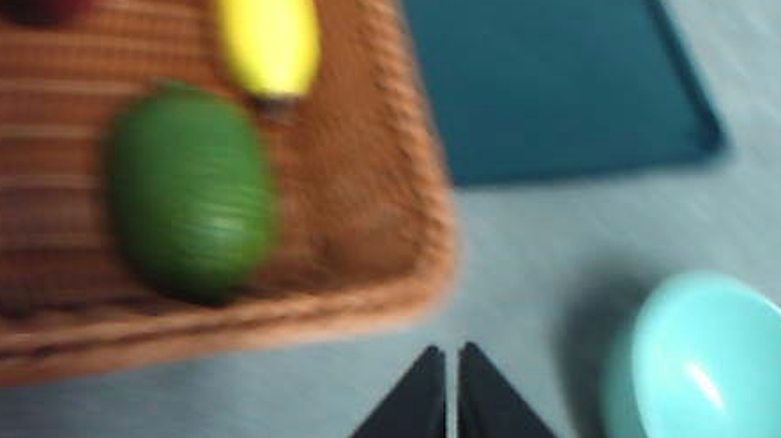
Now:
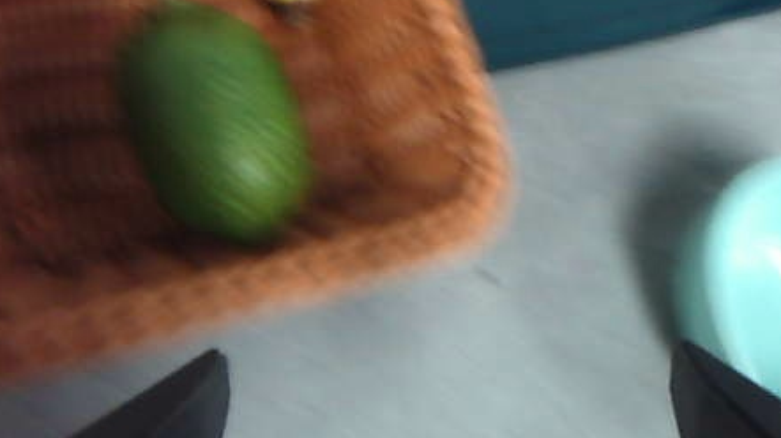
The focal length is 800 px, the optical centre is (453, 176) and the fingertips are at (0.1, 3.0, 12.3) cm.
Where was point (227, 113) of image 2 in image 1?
[208, 174]
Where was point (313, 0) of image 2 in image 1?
[296, 98]
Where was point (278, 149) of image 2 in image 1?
[248, 212]
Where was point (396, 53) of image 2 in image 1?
[364, 151]
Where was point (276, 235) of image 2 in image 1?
[232, 299]
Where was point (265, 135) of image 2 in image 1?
[239, 198]
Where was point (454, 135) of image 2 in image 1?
[410, 221]
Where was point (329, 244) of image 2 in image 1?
[283, 303]
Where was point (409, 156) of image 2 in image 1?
[365, 242]
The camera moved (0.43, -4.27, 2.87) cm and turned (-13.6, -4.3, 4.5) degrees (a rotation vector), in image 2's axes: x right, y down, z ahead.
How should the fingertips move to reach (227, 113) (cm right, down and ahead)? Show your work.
In image 1: (208, 174)
Lens distortion: small
Corrected for the turn = (208, 174) rotated by (13.6, 4.3, -4.5) degrees = (260, 0)
Parallax in y = 0 - 113 = -113 px
Pixels from centre = 0 - 176 = -176 px
Depth = (focal length × move down - pixels from centre × move ahead) / parallax = (800 × (-4.27) - (-176) × 2.87) / (-113) = (-3416 - (-505.12)) / (-113) = -2910.88 / (-113) = 25.8 cm
Right of the camera = (x - centre x) × depth / focal length = (227 - 453) × 25.8 / 800 = -7.3 cm
Down from the camera = (y - centre y) × depth / focal length = (113 - 176) × 25.8 / 800 = -2.0 cm
From the fingertips = (right, down, depth) - fingertips = (-7.3, -2.0, 25.8) - (0.1, 3.0, 12.3) = (-7.4, -5.0, 13.5) cm
Would closing now pinch that exact spot? no
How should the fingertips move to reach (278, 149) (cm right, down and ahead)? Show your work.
In image 1: (248, 212)
Lens distortion: small
Corrected for the turn = (248, 212) rotated by (13.6, 4.3, -4.5) degrees = (304, 35)
Parallax in y = 35 - 149 = -114 px
Pixels from centre = 35 - 176 = -141 px
Depth = (focal length × move down - pixels from centre × move ahead) / parallax = (800 × (-4.27) - (-141) × 2.87) / (-114) = (-3416 - (-404.67)) / (-114) = -3011.33 / (-114) = 26.4 cm
Right of the camera = (x - centre x) × depth / focal length = (278 - 453) × 26.4 / 800 = -5.8 cm
Down from the camera = (y - centre y) × depth / focal length = (149 - 176) × 26.4 / 800 = -0.9 cm
From the fingertips = (right, down, depth) - fingertips = (-5.8, -0.9, 26.4) - (0.1, 3.0, 12.3) = (-5.9, -3.9, 14.1) cm
Would closing now pinch that exact spot? no
